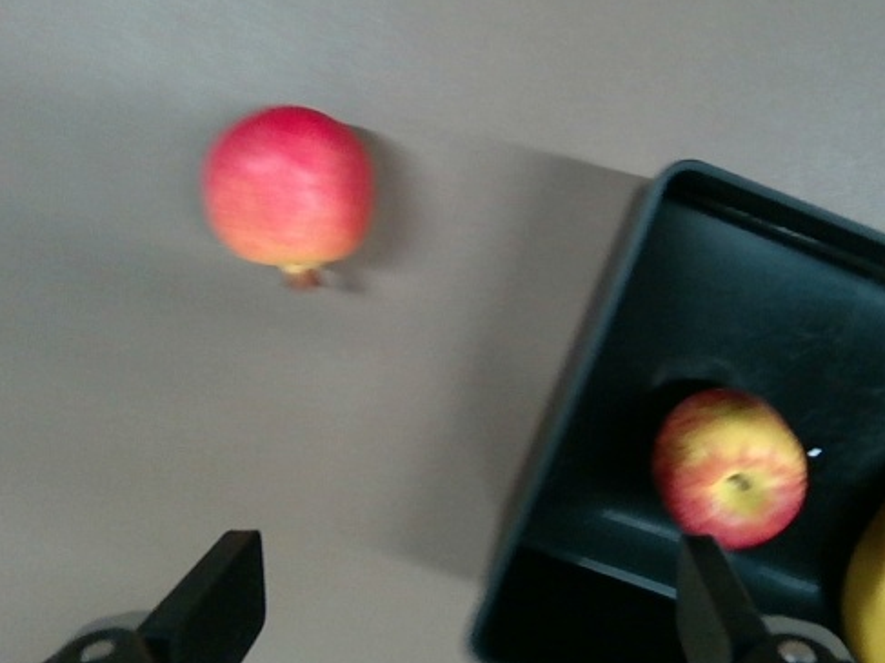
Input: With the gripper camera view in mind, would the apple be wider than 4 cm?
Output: yes
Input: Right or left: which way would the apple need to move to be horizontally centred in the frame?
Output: left
